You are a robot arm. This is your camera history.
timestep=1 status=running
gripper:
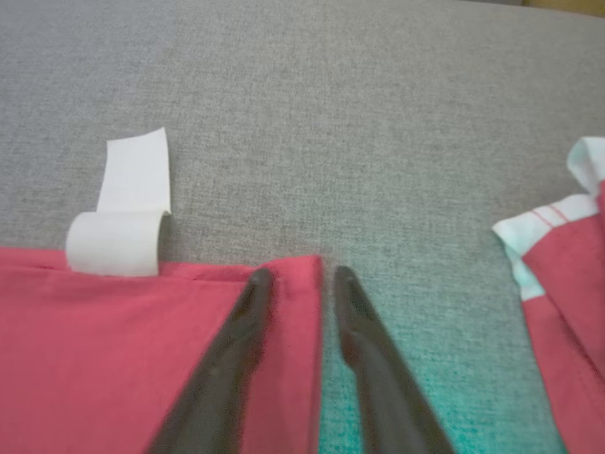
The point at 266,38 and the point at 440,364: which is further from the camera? point at 266,38
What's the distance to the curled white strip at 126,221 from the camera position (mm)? 102
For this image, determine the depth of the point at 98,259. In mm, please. 98
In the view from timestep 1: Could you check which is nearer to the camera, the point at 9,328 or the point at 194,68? point at 9,328
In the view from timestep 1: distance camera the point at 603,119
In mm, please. 144
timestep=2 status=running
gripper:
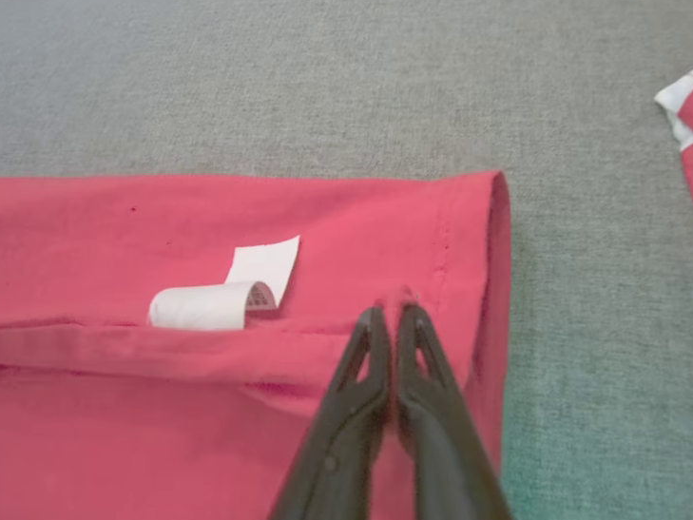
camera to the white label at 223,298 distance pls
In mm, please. 139
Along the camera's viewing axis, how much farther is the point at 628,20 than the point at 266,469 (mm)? 58
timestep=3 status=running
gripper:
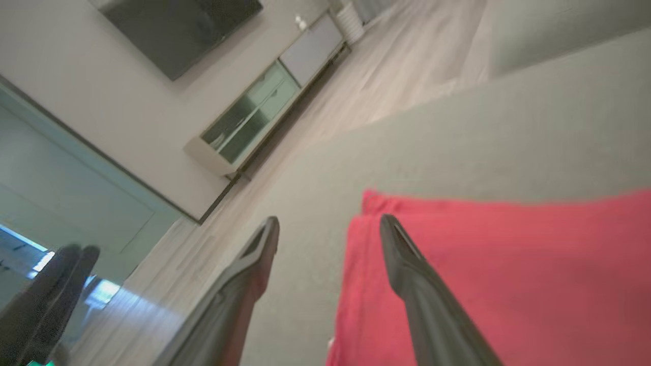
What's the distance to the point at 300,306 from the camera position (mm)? 236
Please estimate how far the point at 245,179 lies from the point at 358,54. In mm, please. 1699
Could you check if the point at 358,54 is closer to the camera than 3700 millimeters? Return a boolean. true
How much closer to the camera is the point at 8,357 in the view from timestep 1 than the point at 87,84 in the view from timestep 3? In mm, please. 1576
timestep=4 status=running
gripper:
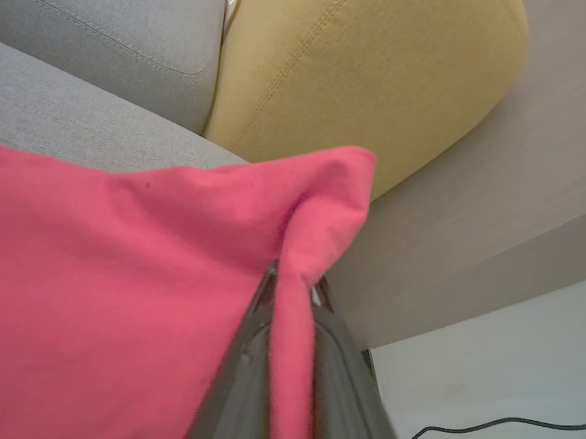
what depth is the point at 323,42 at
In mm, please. 353
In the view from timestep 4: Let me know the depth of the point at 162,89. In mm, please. 441
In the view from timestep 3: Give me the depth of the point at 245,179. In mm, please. 2161
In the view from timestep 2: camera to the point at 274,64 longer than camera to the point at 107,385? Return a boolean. true
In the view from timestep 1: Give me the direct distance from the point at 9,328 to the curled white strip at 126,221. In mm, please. 53
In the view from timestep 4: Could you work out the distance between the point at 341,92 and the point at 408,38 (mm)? 89
